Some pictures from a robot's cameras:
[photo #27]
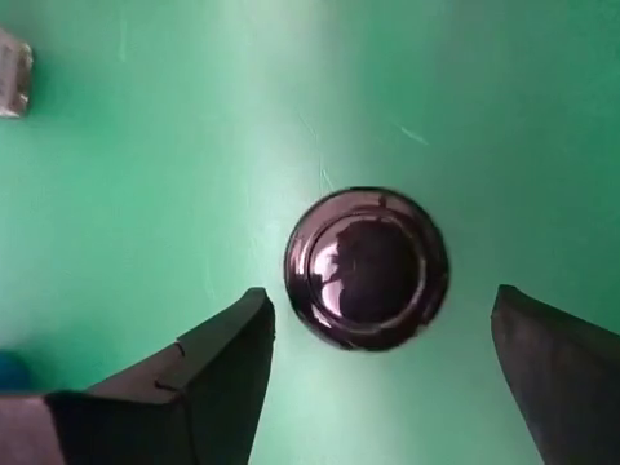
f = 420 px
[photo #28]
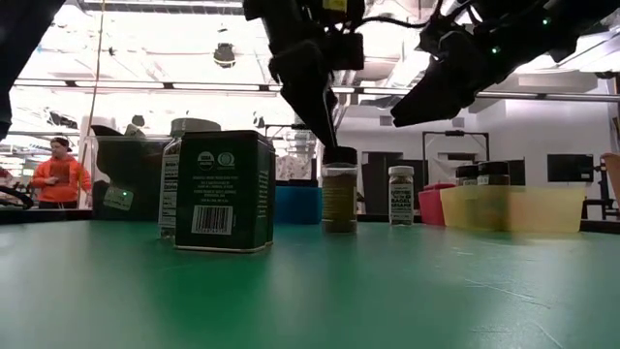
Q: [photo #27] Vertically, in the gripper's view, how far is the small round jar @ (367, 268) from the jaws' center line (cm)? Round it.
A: 1 centimetre up.
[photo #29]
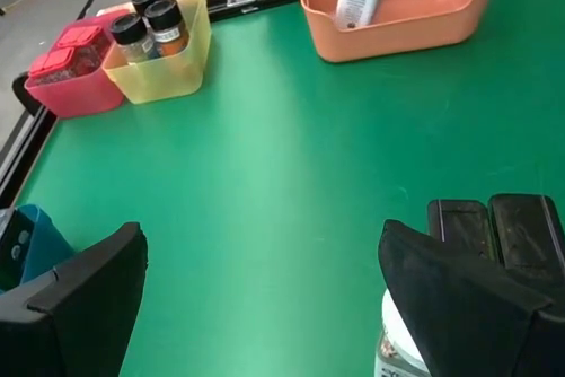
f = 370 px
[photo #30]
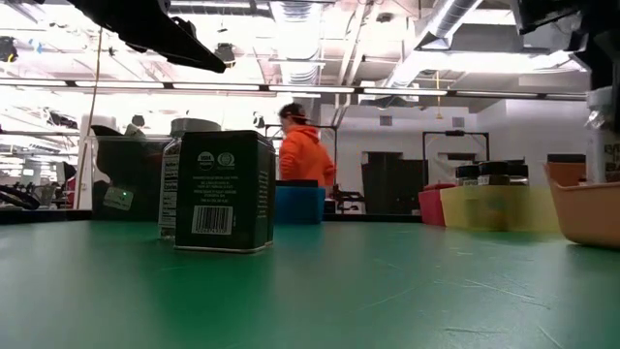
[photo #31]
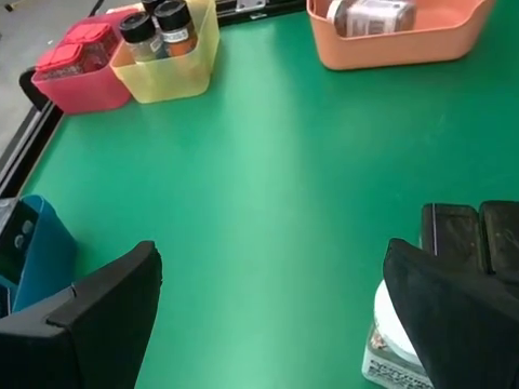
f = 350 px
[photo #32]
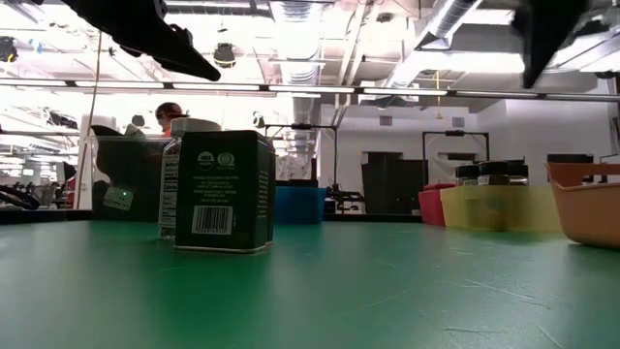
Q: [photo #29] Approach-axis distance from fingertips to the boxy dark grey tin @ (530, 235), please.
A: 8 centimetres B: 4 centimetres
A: A: 8 centimetres
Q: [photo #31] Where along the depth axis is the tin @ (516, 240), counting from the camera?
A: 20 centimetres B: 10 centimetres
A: A: 20 centimetres
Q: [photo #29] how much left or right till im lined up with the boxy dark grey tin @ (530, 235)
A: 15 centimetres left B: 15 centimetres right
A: B: 15 centimetres right
